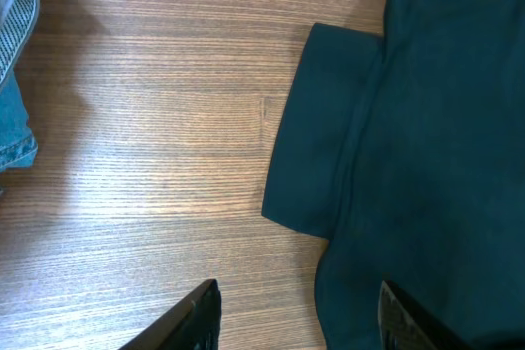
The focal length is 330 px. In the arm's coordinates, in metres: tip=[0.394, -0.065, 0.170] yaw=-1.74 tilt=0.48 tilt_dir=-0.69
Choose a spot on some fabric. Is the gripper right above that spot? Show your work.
Fabric: at (447, 158)
Spot straight below the gripper: (246, 211)
Gap right in the image ≈ 0.182 m
Gap up in the image ≈ 0.047 m
Image right, in the arm's axes = (cos(yaw), sin(yaw)) = (cos(-1.74), sin(-1.74)) = (-0.168, -0.986)
Image up, in the arm's axes = (-sin(yaw), cos(yaw)) = (0.986, -0.168)
Move = gap right * image right + gap up * image up = 0.182 * (-0.168, -0.986) + 0.047 * (0.986, -0.168) = (0.016, -0.187) m
New position = tip + move = (0.394, -0.065) + (0.016, -0.187) = (0.410, -0.252) m
Distance to move = sqrt(0.016^2 + (-0.187)^2) = 0.188 m
Lined up (within 0.02 m)? 0.188 >= 0.02, so no
